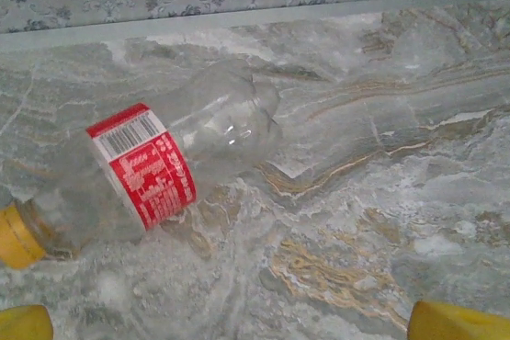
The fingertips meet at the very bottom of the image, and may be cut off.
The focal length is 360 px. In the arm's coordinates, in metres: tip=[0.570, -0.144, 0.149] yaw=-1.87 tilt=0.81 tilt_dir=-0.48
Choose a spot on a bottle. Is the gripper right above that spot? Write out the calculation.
Bottle: pixel (152, 160)
Going straight down, the gripper lands at: (188, 320)
Gap right in the image ≈ -0.025 m
Gap up in the image ≈ 0.070 m
Image right, in the arm's axes = (cos(yaw), sin(yaw)) = (cos(-1.87), sin(-1.87)) = (-0.295, -0.956)
Image up, in the arm's axes = (-sin(yaw), cos(yaw)) = (0.956, -0.295)
Move = gap right · image right + gap up · image up = -0.025 · (-0.295, -0.956) + 0.070 · (0.956, -0.295) = (0.074, 0.003) m
Goal = tip + move = (0.570, -0.144) + (0.074, 0.003) = (0.644, -0.141) m
Distance to move = √(0.074² + 0.003²) = 0.074 m
Lined up (within 0.02 m)? 0.074 ≥ 0.02, so no
